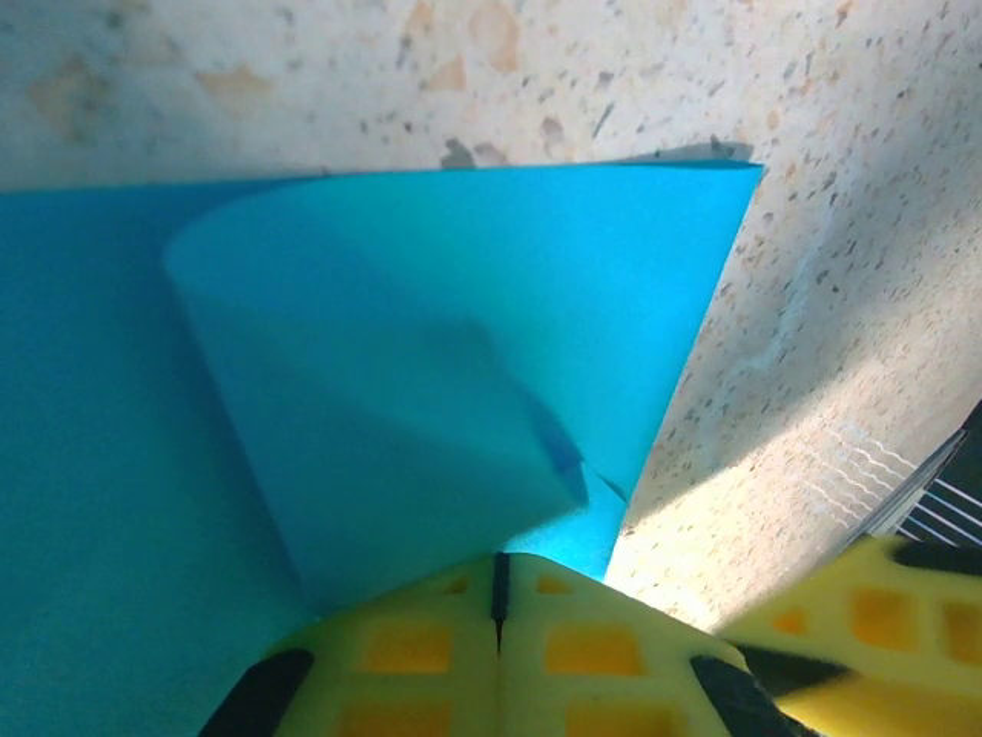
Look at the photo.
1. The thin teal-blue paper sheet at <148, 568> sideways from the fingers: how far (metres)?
0.031 metres left
